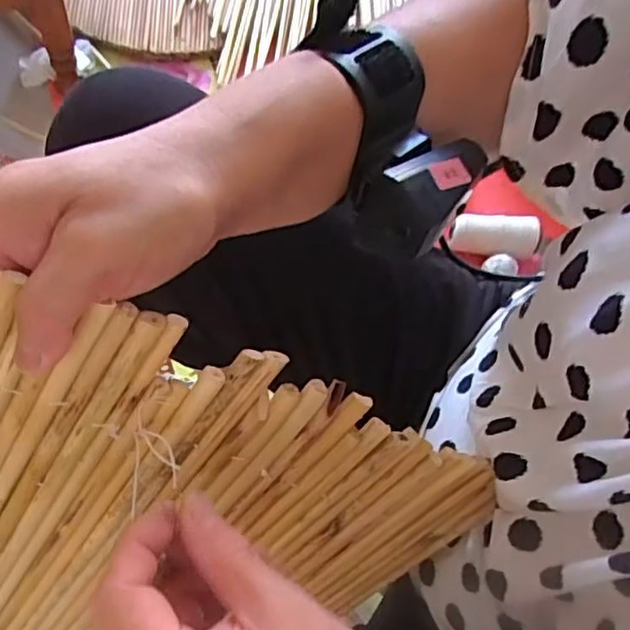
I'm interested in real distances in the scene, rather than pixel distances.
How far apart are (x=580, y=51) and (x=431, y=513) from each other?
22.0 cm

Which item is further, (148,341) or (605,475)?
(605,475)

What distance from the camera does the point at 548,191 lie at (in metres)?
0.372

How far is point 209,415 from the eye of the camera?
252 mm

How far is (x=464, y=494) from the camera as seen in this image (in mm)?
333

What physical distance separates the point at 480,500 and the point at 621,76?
0.659 ft

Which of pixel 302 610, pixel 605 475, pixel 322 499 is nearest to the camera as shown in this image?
pixel 302 610

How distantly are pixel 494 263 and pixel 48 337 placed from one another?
77.8 cm

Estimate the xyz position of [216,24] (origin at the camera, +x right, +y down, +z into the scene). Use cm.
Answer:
(-17.6, -44.8, 108.4)

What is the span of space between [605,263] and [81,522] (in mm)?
259

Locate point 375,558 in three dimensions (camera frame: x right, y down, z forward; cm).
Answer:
(3.6, 15.2, 35.7)

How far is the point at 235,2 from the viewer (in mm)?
1112

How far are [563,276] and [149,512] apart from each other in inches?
8.37

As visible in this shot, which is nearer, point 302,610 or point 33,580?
point 302,610

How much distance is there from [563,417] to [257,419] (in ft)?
0.500

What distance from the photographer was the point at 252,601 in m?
0.190

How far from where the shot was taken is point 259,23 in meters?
1.113

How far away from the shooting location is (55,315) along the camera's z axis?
19.2 centimetres

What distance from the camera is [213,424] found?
25.6 centimetres

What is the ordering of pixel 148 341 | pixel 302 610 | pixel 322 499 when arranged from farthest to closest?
1. pixel 322 499
2. pixel 148 341
3. pixel 302 610

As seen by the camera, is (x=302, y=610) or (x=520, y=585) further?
(x=520, y=585)

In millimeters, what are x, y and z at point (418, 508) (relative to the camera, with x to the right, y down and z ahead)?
(55, 110, 331)

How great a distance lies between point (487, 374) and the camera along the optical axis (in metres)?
0.390
